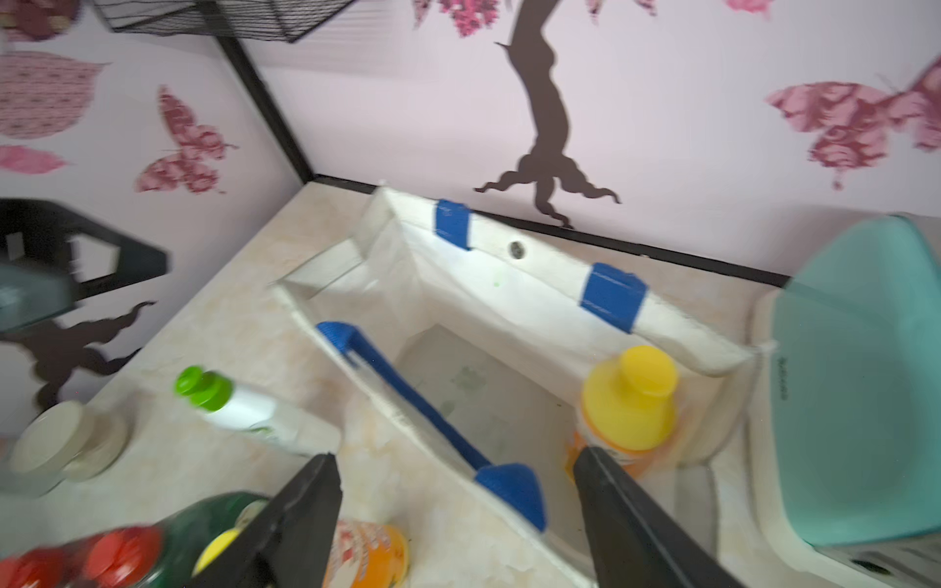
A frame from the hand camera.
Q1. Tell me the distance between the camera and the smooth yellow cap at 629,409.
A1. about 0.195 m

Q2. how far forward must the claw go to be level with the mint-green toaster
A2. about 0.117 m

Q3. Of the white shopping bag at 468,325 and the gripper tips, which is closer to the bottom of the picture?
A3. the gripper tips

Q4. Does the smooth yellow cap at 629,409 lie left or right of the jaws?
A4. right

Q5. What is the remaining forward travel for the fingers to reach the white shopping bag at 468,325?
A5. about 0.299 m

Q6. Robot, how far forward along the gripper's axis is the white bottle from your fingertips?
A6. about 0.157 m

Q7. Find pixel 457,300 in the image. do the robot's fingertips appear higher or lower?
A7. lower

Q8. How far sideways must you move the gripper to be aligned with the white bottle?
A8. left by 0.207 m

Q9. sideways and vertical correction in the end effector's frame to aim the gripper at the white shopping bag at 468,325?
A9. right by 0.010 m, down by 0.150 m

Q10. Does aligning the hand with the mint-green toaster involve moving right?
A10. yes

